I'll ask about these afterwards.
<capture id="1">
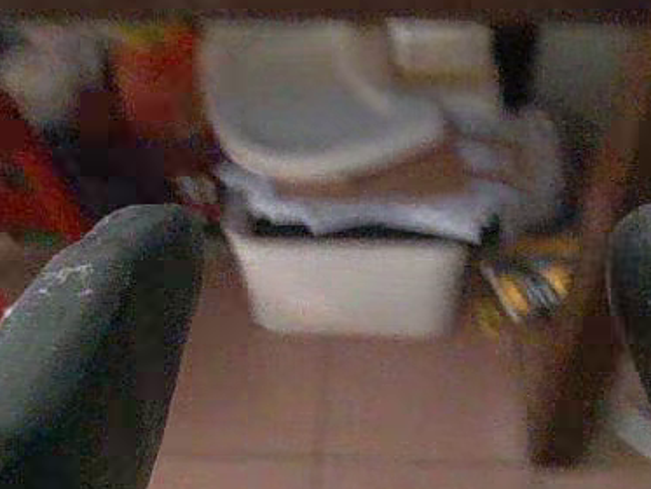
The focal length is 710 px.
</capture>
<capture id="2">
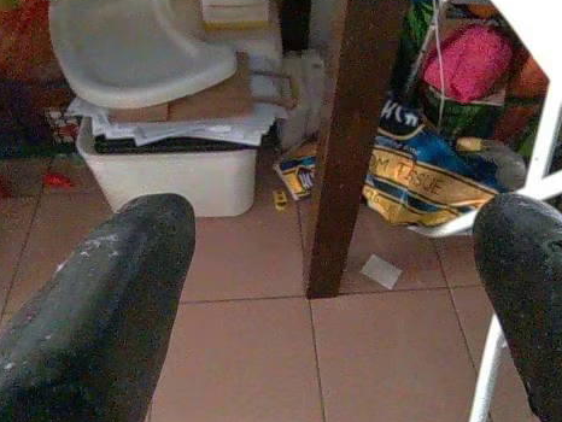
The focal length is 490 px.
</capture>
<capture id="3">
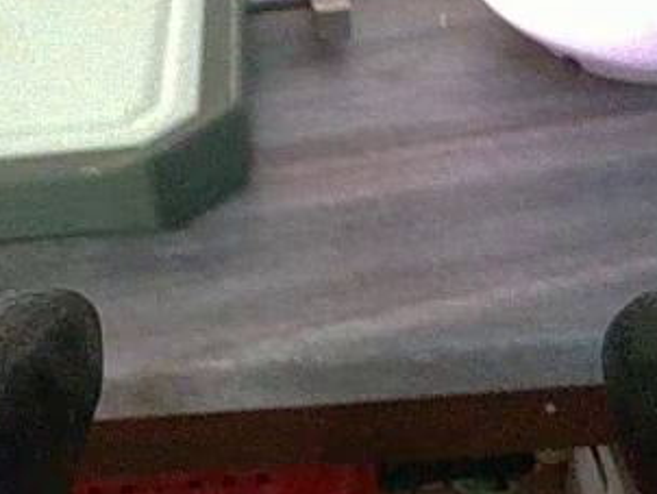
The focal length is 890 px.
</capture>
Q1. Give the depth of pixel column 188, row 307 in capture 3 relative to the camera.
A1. 187 mm

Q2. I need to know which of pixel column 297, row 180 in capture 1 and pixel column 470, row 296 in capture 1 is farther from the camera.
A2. Pixel column 470, row 296 in capture 1

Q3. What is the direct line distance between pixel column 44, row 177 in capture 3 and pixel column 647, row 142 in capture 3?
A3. 146 mm

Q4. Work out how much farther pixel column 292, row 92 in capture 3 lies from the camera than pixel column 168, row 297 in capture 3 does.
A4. 63 mm

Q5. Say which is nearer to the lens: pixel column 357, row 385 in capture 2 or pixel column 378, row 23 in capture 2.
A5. Pixel column 378, row 23 in capture 2

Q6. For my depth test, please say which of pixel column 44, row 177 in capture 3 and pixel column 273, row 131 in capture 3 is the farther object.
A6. Pixel column 273, row 131 in capture 3

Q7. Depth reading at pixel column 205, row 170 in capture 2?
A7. 929 mm

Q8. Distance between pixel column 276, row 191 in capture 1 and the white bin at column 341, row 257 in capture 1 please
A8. 121 mm

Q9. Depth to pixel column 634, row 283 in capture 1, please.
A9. 92 mm

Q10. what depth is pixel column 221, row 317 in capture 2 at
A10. 915 mm

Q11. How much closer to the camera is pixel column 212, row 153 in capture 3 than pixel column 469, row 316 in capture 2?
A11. 709 mm

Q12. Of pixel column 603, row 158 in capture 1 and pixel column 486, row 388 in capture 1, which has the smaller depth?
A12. Pixel column 603, row 158 in capture 1

